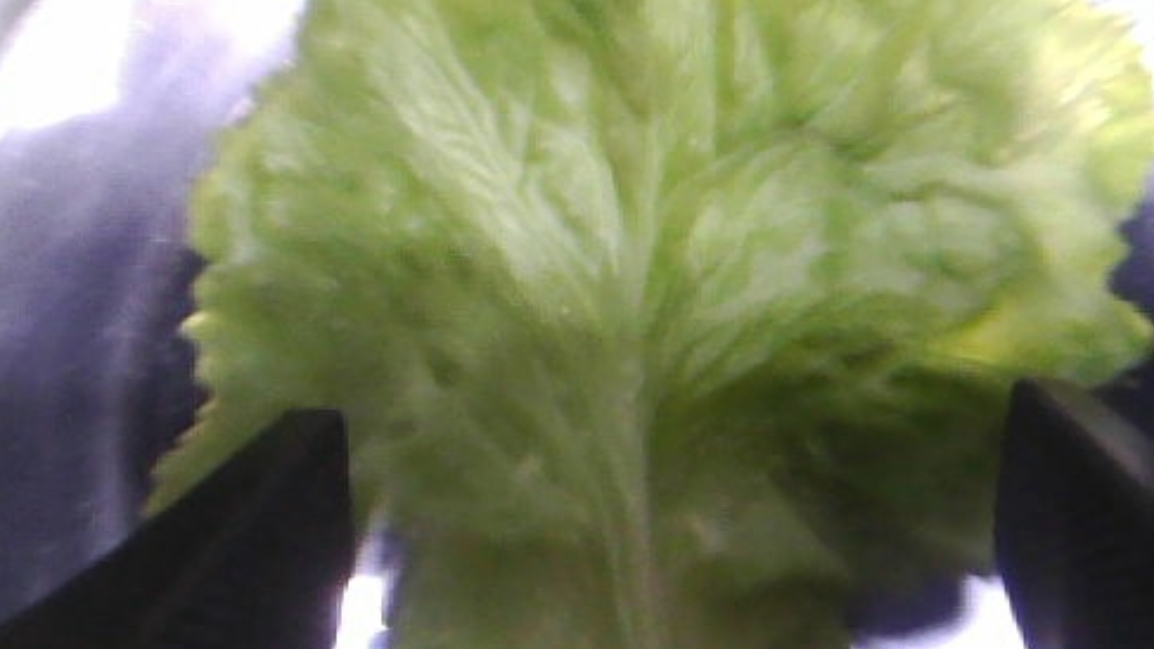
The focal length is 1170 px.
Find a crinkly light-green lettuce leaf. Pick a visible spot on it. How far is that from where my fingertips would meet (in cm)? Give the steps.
Where the fingertips would meet: at (671, 469), depth ≈ 12.0 cm
Crinkly light-green lettuce leaf: at (697, 133), depth ≈ 11.8 cm
Forward = object depth − fingertip depth = 11.8 − 12.0 = -0.2 cm
Right of the fingertips ≈ 0.3 cm
Down from the fingertips ≈ -3.4 cm
Total distance = √(forward² + right² + down²) = √((-0.2)² + 0.3² + (-3.4)²) = 3.4 cm
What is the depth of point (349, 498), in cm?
11.9
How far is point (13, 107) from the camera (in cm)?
15.1
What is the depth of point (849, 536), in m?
0.127
